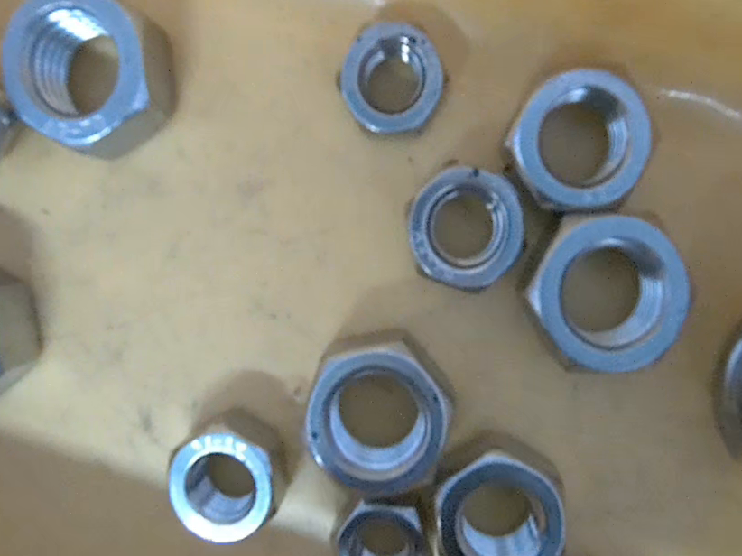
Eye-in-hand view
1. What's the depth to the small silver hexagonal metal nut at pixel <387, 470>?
That's 4.0 inches.
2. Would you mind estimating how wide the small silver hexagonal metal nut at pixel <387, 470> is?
I'd say 0.9 inches.
